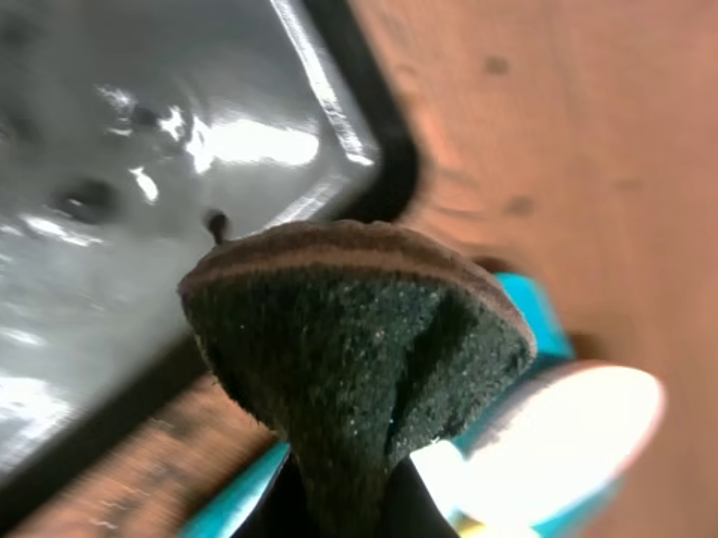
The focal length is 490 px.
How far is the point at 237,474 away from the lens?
29.5 cm

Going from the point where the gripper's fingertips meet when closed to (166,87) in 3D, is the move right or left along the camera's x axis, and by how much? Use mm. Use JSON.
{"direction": "left", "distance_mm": 69}

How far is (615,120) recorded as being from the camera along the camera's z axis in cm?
30.4

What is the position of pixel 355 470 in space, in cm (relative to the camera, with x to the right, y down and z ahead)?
(-0.1, 2.8, 6.7)

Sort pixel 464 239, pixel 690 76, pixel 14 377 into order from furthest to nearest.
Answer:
pixel 690 76, pixel 464 239, pixel 14 377

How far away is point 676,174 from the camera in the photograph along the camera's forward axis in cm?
35.7

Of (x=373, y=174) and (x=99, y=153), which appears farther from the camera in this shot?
(x=373, y=174)

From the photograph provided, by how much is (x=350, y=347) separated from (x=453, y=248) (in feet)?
0.758

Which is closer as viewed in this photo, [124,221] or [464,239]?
[124,221]

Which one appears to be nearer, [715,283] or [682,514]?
[715,283]

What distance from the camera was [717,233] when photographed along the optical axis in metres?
0.421

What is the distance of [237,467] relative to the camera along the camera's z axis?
292 millimetres

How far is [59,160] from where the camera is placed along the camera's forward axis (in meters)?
0.175

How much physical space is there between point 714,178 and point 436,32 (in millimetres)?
288

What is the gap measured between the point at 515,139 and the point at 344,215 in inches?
4.41

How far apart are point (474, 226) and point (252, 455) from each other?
19.2 centimetres

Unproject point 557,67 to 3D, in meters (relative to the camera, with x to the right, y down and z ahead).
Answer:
(0.107, -0.109, 0.266)

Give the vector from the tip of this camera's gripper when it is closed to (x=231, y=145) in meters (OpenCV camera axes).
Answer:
(-0.049, -0.085, 0.106)

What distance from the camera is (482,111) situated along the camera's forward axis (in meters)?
0.256

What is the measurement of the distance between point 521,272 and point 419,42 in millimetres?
170

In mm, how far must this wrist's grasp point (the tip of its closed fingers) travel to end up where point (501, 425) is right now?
308

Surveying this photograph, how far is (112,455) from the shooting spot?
239 millimetres

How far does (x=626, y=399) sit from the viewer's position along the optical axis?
412 mm

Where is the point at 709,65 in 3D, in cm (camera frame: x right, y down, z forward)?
(22.8, -13.3, 32.1)

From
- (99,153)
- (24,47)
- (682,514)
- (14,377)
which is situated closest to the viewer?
(24,47)

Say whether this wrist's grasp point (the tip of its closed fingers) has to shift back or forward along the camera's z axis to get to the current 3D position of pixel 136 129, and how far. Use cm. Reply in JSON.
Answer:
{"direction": "forward", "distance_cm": 8.7}

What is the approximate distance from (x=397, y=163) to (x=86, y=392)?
180 mm
